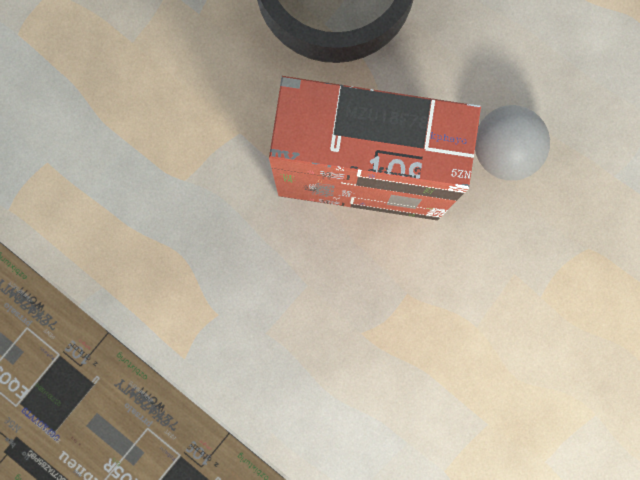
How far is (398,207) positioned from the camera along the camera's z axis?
2.889ft

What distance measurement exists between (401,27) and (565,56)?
0.097 meters

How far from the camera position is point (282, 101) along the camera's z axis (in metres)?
0.736

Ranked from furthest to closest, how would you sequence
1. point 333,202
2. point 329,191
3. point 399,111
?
1. point 333,202
2. point 329,191
3. point 399,111

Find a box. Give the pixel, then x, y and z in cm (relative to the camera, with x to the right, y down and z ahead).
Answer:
(371, 148), at (2.4, -4.2, 73.5)

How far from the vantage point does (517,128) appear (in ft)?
2.908

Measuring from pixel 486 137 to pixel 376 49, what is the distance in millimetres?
86

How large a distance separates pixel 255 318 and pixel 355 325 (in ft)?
0.190

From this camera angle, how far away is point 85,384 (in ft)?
5.646

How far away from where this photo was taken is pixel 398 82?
0.931 m

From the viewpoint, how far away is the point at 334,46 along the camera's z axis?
88.3 centimetres

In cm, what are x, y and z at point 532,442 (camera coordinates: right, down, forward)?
(12.2, 11.6, 91.7)

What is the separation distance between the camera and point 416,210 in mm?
882

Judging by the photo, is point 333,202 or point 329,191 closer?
point 329,191

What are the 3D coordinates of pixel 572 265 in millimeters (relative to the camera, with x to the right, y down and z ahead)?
(146, 15, 924)

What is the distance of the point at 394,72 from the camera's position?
3.054ft

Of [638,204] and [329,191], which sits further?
[638,204]

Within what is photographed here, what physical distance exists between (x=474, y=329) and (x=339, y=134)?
0.741 feet
